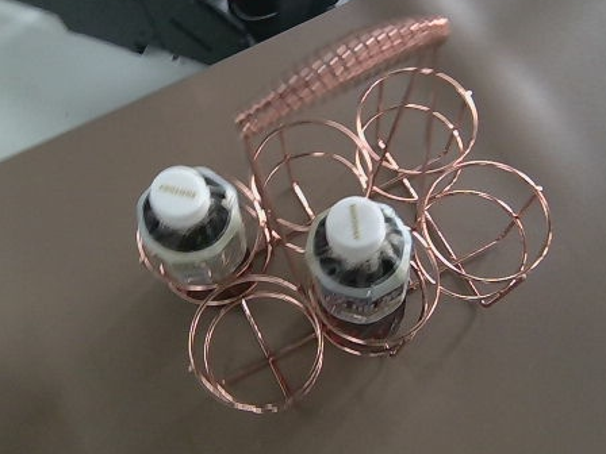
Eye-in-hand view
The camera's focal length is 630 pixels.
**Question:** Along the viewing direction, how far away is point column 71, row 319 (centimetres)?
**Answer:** I'd say 54.8 cm.

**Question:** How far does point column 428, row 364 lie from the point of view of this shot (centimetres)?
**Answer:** 50.0 cm from the camera.

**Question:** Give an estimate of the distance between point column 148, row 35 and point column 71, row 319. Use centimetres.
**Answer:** They're about 36.7 cm apart.

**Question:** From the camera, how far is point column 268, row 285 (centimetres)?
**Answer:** Roughly 53.7 cm.

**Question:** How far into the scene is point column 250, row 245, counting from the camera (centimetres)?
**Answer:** It's about 54.9 cm away.

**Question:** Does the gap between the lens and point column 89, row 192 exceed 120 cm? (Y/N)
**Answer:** N

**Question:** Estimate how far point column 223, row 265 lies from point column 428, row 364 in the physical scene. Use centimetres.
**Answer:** Close to 18.2 cm.

